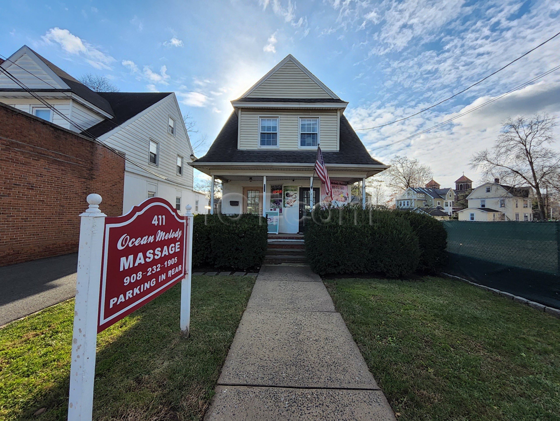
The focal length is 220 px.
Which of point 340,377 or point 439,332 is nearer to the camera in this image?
point 340,377

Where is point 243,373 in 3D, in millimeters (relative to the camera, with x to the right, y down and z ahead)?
(-345, 1553, 2062)

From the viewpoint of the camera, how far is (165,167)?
1333cm

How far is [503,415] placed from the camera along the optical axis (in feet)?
5.41

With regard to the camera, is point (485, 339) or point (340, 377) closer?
point (340, 377)

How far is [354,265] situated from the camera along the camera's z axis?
5.12 meters

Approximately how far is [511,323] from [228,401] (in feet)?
13.0

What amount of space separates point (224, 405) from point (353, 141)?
31.4 feet

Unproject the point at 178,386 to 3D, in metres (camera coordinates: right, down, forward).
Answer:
(-0.87, 1.50, 1.84)

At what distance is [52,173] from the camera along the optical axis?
6.55m

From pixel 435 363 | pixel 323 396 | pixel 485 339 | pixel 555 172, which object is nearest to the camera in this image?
pixel 323 396

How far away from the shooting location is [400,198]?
1646 inches

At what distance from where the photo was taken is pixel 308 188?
9.25m

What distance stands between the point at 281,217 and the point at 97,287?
7.77 metres

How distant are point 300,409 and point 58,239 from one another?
8770mm

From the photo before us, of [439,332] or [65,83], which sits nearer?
[439,332]

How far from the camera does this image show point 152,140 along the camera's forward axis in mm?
12195

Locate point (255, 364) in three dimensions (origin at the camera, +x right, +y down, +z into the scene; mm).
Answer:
(-245, 1554, 2188)

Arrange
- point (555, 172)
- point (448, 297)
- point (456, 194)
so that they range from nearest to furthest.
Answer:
point (448, 297)
point (555, 172)
point (456, 194)

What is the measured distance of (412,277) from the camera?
17.6 feet

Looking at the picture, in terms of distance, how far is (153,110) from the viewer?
39.6 ft

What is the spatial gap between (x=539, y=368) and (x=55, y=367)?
4.73 meters

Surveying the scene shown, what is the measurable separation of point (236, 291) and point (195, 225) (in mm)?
2317
